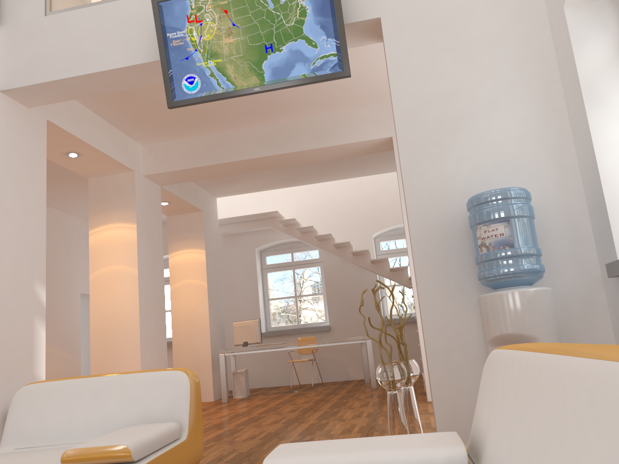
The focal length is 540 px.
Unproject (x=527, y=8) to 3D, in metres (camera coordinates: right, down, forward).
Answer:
(1.51, -1.55, 3.72)

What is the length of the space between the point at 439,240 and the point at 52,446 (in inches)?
97.9

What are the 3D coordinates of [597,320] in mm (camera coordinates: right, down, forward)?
(1760, 541, 3276)

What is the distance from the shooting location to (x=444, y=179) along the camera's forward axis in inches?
142

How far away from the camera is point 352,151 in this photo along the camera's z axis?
6.65m

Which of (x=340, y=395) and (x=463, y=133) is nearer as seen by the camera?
(x=463, y=133)

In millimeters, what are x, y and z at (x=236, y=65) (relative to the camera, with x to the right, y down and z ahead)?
(-539, -1221, 3932)

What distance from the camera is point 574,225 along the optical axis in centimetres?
340

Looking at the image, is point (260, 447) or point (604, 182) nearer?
point (604, 182)

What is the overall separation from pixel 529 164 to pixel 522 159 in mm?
55

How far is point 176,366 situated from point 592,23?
23.5 ft

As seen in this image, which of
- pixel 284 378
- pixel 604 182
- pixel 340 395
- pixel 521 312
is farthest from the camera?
pixel 284 378

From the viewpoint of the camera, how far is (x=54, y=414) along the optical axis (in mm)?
2555

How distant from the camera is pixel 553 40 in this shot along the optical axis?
3.63 m

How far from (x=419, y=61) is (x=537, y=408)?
323 centimetres

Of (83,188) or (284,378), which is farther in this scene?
(284,378)

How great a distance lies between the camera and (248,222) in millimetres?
9895

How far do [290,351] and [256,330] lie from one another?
1336 millimetres

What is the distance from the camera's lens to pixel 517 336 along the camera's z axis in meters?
2.93

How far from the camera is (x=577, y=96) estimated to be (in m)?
3.32

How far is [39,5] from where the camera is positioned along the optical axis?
4510 mm

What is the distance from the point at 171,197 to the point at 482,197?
561 centimetres

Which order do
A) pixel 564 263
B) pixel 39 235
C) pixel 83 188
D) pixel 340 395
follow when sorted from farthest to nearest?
pixel 83 188 > pixel 340 395 > pixel 39 235 > pixel 564 263
